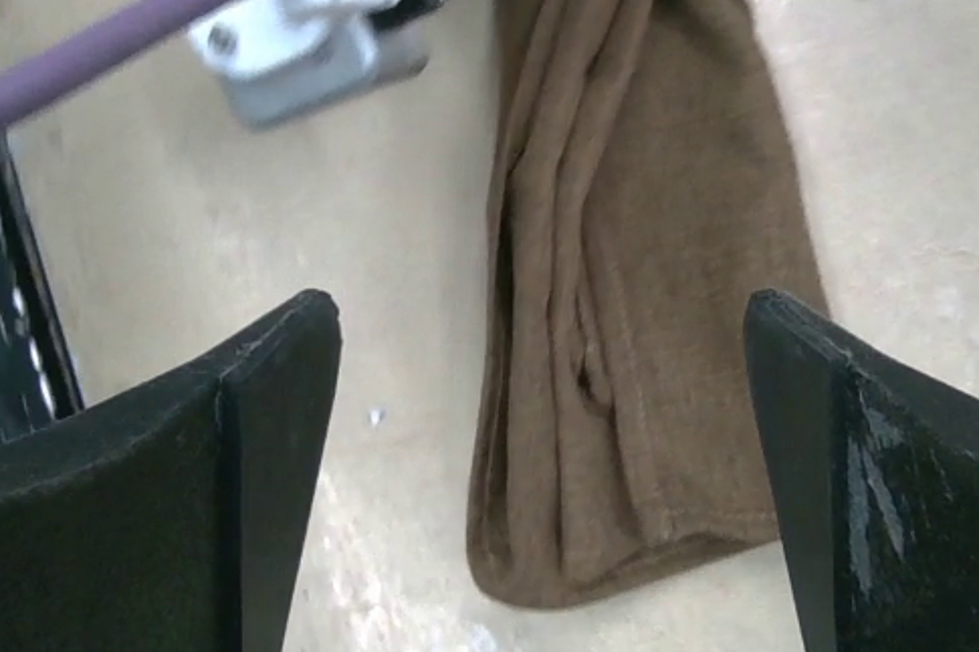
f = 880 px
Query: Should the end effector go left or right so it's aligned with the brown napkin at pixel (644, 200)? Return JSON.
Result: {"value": "right"}
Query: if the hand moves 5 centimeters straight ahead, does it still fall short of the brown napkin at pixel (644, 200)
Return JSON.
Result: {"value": true}
